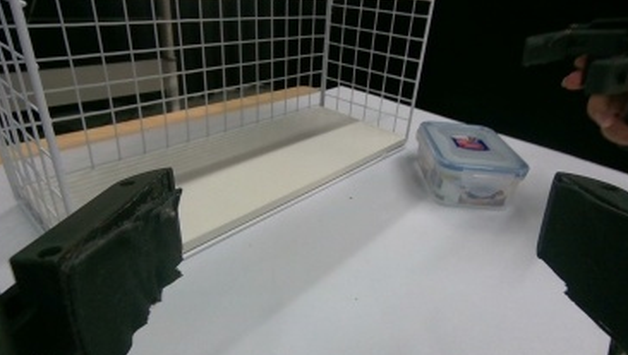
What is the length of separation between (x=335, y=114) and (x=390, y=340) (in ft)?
1.251

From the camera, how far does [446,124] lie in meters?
0.440

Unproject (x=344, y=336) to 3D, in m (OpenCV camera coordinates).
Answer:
(0.019, 0.099, 0.230)

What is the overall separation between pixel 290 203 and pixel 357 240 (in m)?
0.076

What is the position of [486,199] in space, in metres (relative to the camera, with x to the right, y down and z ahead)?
(0.172, 0.022, 0.365)

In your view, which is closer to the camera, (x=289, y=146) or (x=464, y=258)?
(x=464, y=258)

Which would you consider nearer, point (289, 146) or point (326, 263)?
point (326, 263)

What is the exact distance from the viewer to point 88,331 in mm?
61

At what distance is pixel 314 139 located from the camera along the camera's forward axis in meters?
0.463

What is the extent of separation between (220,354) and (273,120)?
0.346 m

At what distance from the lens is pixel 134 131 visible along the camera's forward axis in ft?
1.462

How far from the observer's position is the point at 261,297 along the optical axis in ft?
0.833

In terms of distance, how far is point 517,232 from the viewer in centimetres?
34.5

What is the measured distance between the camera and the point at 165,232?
0.286 feet

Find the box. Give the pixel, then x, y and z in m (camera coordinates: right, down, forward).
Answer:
(471, 163), at (0.150, -0.013, 0.350)

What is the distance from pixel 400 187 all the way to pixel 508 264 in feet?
0.445

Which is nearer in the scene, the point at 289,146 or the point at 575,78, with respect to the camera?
the point at 575,78

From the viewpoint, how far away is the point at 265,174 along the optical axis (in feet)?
1.237

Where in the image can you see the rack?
[201,76]
